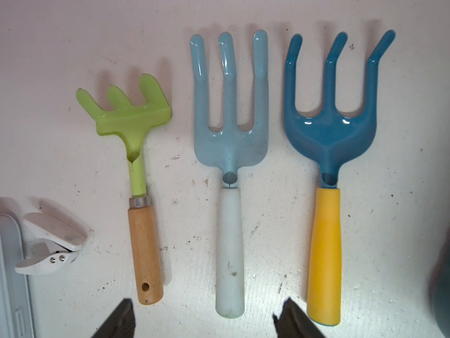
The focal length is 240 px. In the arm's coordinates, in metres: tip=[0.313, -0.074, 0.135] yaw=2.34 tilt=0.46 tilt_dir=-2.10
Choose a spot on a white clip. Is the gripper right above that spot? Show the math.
White clip: pixel (65, 241)
Where the gripper would land: (221, 237)
Gap right in the picture ≈ -0.141 m
Gap up in the picture ≈ -0.008 m
Picture right, in the arm's axes = (cos(yaw), sin(yaw)) = (cos(2.34), sin(2.34)) = (-0.696, 0.718)
Picture up, in the arm's axes = (-sin(yaw), cos(yaw)) = (-0.718, -0.696)
Move = gap right · picture right + gap up · picture up = -0.141 · (-0.696, 0.718) + (-0.008) · (-0.718, -0.696) = (0.104, -0.096) m
New position = tip + move = (0.313, -0.074) + (0.104, -0.096) = (0.417, -0.170) m
Distance to move = √(0.104² + (-0.096)²) = 0.142 m
Lined up (within 0.02 m)? 0.142 ≥ 0.02, so no
